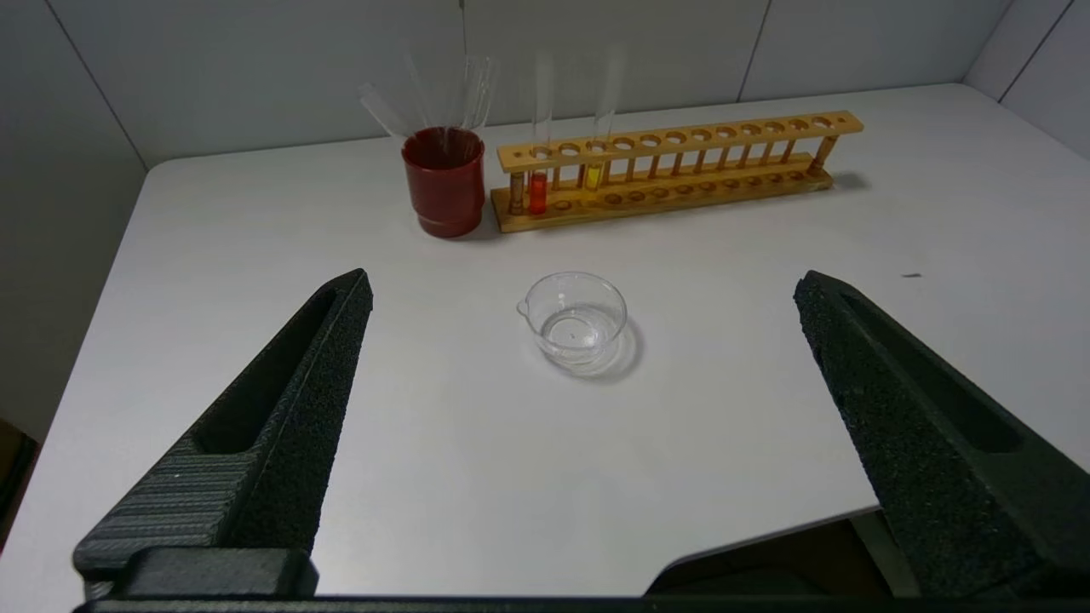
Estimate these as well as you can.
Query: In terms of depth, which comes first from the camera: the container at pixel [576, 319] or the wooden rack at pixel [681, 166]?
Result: the container
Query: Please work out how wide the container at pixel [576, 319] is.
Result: 107 millimeters
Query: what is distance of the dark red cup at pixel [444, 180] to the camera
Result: 521 millimeters
